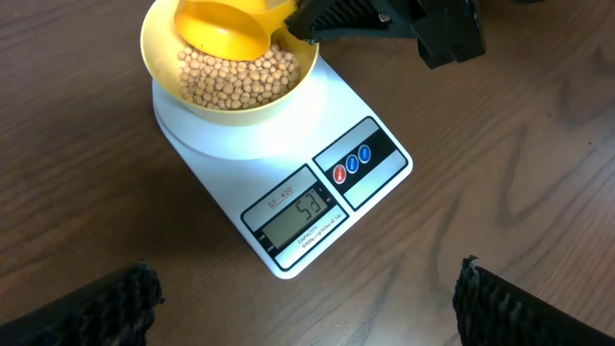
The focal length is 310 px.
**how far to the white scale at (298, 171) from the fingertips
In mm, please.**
161

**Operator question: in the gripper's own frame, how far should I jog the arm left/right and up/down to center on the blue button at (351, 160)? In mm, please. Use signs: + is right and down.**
34, 33

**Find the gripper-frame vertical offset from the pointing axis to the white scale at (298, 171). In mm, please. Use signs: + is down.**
37

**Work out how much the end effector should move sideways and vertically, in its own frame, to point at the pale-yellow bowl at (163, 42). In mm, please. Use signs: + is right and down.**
-106, -58

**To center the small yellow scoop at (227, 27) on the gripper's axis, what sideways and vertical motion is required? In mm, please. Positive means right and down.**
-57, -68

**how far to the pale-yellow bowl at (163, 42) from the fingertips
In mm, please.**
211

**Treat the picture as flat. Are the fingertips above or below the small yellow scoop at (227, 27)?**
below

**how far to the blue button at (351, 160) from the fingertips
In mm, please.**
177

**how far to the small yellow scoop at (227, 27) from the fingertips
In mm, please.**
188

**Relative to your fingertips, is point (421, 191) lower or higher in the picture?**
higher

